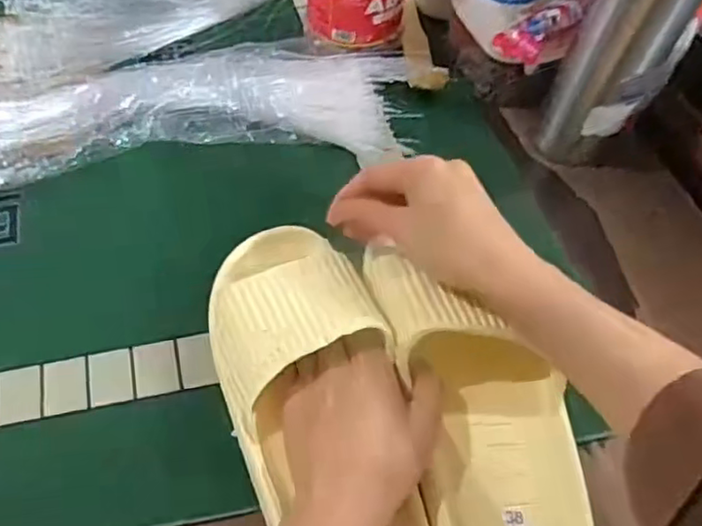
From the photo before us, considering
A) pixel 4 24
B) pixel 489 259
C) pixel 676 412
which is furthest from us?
pixel 4 24

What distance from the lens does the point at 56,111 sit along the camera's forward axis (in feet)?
1.693

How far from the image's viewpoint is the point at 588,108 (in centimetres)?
51.6

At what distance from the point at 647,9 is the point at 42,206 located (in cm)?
46.2

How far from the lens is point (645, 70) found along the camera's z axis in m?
0.493

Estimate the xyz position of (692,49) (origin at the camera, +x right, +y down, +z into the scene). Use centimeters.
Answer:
(25.0, -16.0, 51.7)

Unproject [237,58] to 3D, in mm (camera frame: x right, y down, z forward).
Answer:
(-100, -177, 537)

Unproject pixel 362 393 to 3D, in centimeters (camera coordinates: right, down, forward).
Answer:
(0.4, 6.8, 33.5)

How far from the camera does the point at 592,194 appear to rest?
529 mm

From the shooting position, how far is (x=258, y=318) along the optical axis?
0.394 meters

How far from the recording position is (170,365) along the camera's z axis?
1.387 ft

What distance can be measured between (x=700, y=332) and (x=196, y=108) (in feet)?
1.335

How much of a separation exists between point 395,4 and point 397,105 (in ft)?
0.296

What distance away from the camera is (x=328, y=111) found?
21.19 inches

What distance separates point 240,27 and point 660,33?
36.3 centimetres

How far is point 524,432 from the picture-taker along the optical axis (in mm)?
409

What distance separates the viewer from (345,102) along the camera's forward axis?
1.781 ft

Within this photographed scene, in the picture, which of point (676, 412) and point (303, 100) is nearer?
point (676, 412)

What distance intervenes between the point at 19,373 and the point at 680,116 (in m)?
0.536

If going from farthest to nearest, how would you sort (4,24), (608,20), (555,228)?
(4,24)
(555,228)
(608,20)

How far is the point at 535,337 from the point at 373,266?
0.143 m

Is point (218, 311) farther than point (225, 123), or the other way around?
point (225, 123)

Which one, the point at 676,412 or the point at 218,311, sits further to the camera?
the point at 218,311
